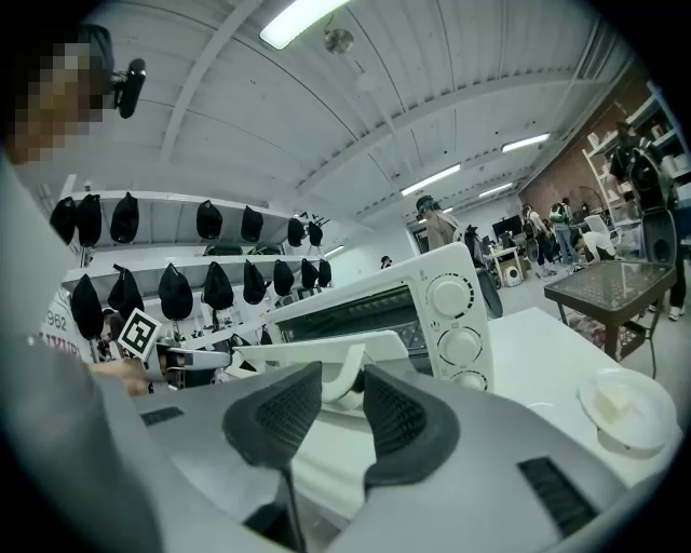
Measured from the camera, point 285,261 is 1.16 m away.
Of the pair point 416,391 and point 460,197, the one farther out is point 460,197.
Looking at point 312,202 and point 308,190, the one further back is point 312,202.
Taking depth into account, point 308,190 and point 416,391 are 2.76 m apart.
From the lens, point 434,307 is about 0.18 m away.
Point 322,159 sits 1.99 m from the camera.
